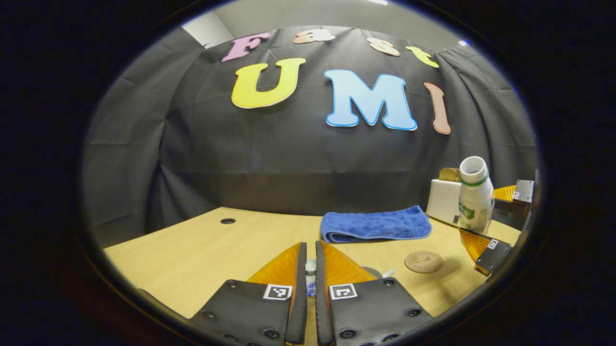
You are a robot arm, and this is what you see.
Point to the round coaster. [423, 262]
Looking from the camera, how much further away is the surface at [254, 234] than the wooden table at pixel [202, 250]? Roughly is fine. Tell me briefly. Roughly 150 mm.
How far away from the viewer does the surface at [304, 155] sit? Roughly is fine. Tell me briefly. The depth is 595 mm.
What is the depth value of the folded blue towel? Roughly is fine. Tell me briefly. It's about 409 mm away.
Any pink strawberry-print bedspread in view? No
